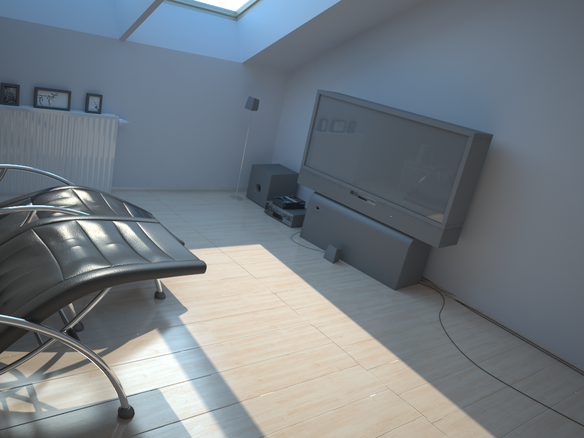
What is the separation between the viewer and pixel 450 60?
4385mm

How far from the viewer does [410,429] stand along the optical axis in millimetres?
2654

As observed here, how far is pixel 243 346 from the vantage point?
3.06 metres

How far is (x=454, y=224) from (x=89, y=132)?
3417mm

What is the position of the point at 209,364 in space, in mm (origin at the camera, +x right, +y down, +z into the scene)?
(-459, 812, 2819)

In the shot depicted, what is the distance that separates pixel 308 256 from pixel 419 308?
1106 mm

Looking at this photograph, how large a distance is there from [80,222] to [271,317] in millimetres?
1466

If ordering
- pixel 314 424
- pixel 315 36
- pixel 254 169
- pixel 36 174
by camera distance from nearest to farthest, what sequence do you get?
pixel 314 424, pixel 36 174, pixel 315 36, pixel 254 169

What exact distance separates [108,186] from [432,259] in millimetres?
3233

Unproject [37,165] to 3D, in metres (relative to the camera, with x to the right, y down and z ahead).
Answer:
(-2.32, -0.49, 4.61)

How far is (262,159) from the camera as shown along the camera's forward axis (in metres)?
6.30

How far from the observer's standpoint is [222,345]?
119 inches

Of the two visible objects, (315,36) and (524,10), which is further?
(315,36)

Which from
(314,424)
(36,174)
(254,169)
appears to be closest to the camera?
(314,424)

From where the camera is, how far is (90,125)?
4769 mm

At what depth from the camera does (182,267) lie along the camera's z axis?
7.57ft

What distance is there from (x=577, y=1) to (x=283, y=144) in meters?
3.44

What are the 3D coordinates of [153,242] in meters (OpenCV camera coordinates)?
(-0.70, 0.12, 2.56)

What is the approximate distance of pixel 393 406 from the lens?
2.81m

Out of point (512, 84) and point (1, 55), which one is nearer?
point (512, 84)

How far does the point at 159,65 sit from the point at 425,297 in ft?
11.2

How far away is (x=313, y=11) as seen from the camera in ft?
15.4

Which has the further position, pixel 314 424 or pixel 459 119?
pixel 459 119
